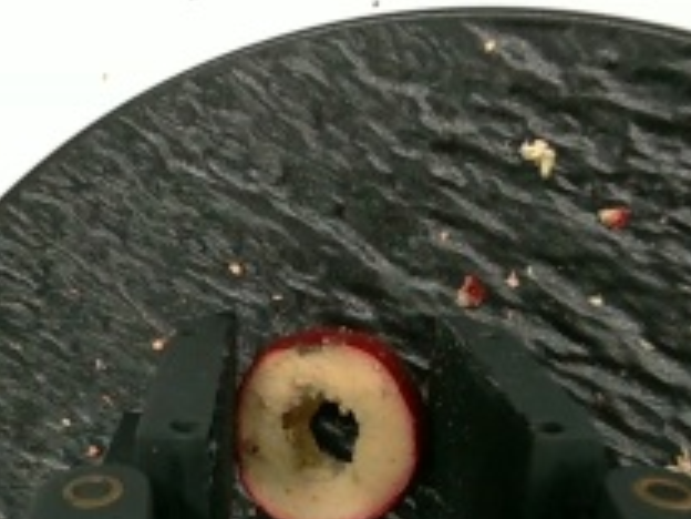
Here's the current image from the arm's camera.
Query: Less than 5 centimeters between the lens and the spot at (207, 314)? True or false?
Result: false
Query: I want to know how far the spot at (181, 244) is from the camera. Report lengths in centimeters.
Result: 12.1
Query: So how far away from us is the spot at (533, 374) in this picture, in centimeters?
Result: 8.3
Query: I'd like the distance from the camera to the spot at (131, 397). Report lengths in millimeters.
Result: 121
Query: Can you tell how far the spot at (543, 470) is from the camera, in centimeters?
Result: 7.1
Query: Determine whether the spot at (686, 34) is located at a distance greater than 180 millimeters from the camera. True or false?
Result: false
